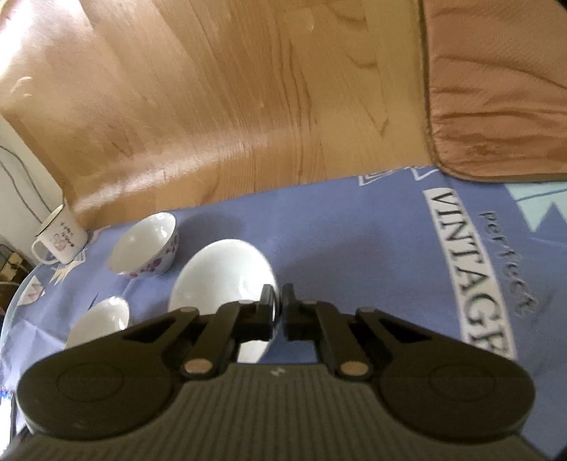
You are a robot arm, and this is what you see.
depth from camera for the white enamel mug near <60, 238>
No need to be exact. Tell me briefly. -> Around 35 centimetres.
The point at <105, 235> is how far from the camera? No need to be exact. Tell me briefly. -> Roughly 38 centimetres from the viewpoint.
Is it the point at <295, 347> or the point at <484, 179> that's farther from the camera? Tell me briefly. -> The point at <484, 179> sits farther back.
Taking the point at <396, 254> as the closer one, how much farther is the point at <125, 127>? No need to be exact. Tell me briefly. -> That's about 16 centimetres.
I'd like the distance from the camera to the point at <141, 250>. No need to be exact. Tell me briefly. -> 27 centimetres from the camera.
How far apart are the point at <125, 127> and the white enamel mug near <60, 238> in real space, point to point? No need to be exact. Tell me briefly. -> My estimate is 23 centimetres.
